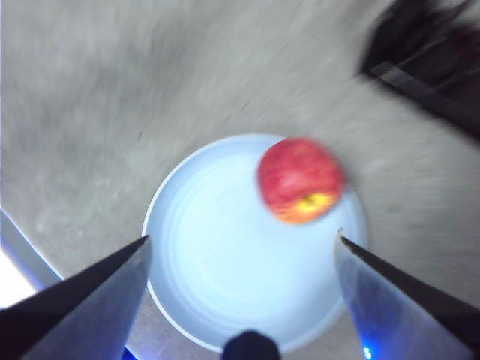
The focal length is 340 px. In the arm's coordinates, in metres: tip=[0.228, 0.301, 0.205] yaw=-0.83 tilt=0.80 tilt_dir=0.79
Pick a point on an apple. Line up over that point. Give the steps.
Apple: pixel (300, 180)
Going straight down, the gripper lands at: (252, 294)
Error right in the image ≈ 0.038 m
Error up in the image ≈ 0.075 m
Image right, in the arm's axes = (cos(yaw), sin(yaw)) = (cos(-0.83), sin(-0.83)) = (0.675, -0.738)
Image up, in the arm's axes = (-sin(yaw), cos(yaw)) = (0.738, 0.675)
Move = error right × image right + error up × image up = 0.038 × (0.675, -0.738) + 0.075 × (0.738, 0.675) = (0.081, 0.023) m
Target = tip + move = (0.228, 0.301) + (0.081, 0.023) = (0.309, 0.324) m
Distance to move = √(0.081² + 0.023²) = 0.084 m
Already lined up (within 0.02 m)? 0.084 ≥ 0.02, so no
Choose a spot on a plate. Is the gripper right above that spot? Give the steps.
Plate: pixel (217, 255)
Going straight down, the gripper lands at: (252, 294)
Error right in the image ≈ -0.033 m
Error up in the image ≈ 0.035 m
Image right, in the arm's axes = (cos(yaw), sin(yaw)) = (cos(-0.83), sin(-0.83)) = (0.675, -0.738)
Image up, in the arm's axes = (-sin(yaw), cos(yaw)) = (0.738, 0.675)
Move = error right × image right + error up × image up = -0.033 × (0.675, -0.738) + 0.035 × (0.738, 0.675) = (0.004, 0.048) m
Target = tip + move = (0.228, 0.301) + (0.004, 0.048) = (0.232, 0.349) m
Distance to move = √(0.004² + 0.048²) = 0.048 m
Lined up (within 0.02 m)? 0.048 ≥ 0.02, so no
